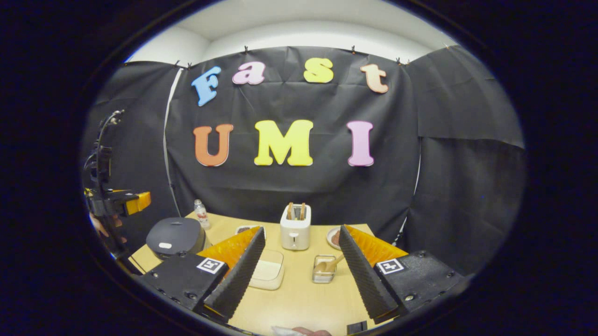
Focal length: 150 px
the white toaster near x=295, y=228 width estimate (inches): 4.7
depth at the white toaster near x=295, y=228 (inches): 22.1
